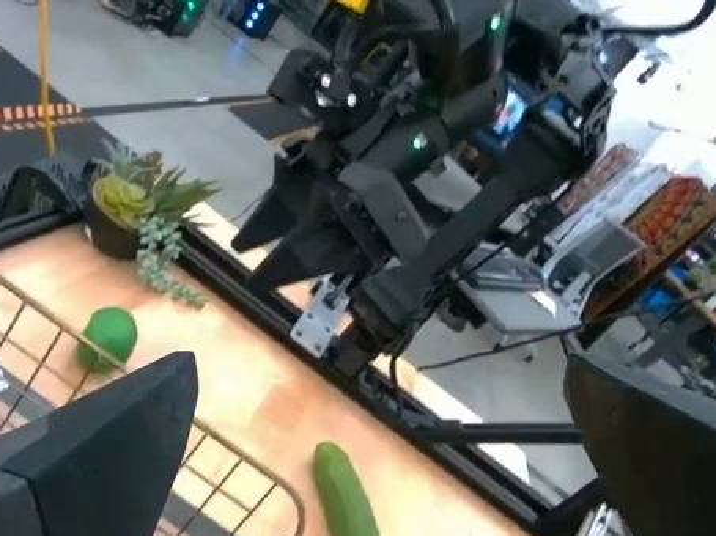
Operator: Need depth of the cucumber located at (x=348, y=510) from the camera. [cm] Leave out the unit.
Robot: 48.0
